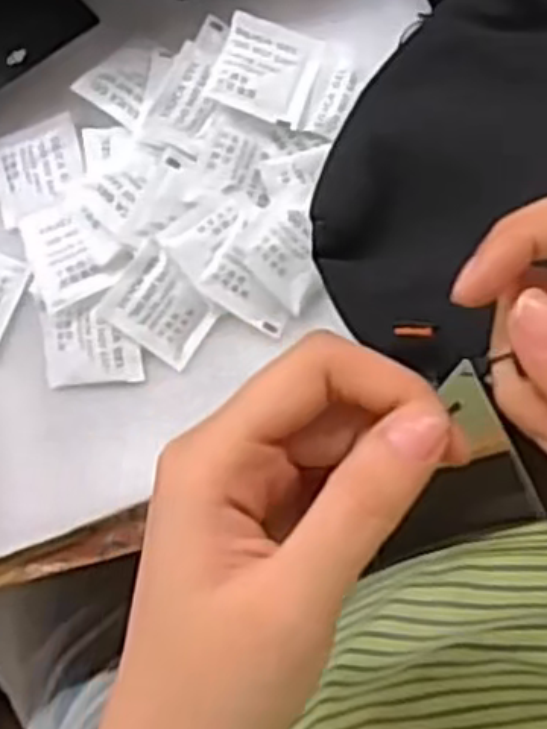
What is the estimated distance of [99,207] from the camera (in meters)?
0.399

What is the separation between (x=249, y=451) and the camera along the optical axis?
0.797 ft

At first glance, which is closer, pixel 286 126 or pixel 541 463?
pixel 541 463

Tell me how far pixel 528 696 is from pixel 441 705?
3.1cm

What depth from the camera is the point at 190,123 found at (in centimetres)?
39.0

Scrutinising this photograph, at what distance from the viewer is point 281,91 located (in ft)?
1.259

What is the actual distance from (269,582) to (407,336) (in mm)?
122

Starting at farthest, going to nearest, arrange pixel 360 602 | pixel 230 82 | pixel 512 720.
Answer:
pixel 360 602, pixel 230 82, pixel 512 720

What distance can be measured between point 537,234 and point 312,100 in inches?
7.11

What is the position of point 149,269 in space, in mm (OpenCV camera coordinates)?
(-50, -39, 399)

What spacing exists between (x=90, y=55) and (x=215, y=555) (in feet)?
0.872

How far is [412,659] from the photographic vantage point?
15.33 inches

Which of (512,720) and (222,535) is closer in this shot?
(222,535)

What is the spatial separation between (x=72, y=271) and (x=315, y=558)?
21.3 centimetres

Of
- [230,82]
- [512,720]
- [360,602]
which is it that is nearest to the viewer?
[512,720]

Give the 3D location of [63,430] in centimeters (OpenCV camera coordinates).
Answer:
(-8.7, 2.6, 41.9)

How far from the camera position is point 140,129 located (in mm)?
395

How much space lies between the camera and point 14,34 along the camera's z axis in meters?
0.418

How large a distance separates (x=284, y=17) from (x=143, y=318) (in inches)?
5.61

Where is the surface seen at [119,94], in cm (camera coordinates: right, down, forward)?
(-6.5, -11.4, 40.2)

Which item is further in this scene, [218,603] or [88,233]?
[88,233]

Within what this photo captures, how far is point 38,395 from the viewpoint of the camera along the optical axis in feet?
1.379

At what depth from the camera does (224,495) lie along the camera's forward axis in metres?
0.241
